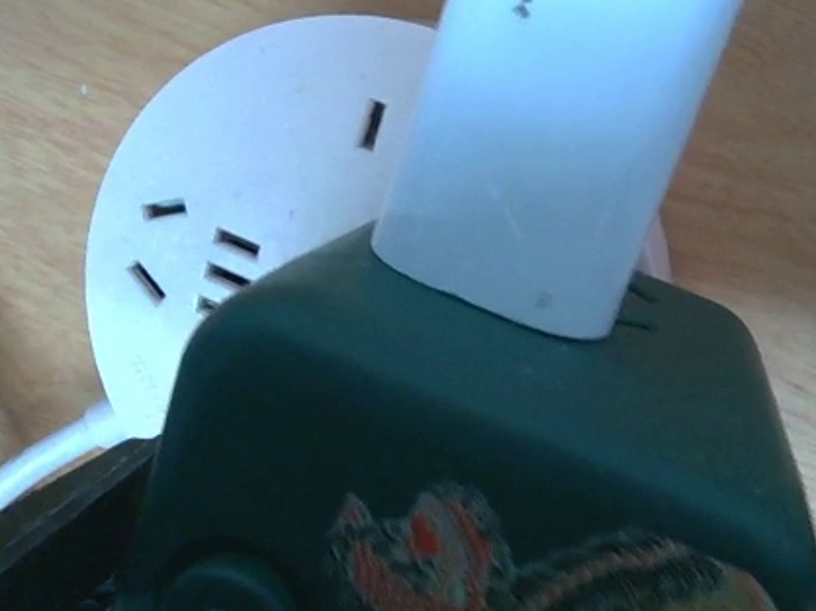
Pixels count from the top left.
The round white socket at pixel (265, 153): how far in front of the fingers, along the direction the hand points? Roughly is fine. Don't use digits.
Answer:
Four centimetres
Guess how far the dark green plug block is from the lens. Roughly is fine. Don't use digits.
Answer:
Six centimetres
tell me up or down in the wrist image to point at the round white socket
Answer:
Up
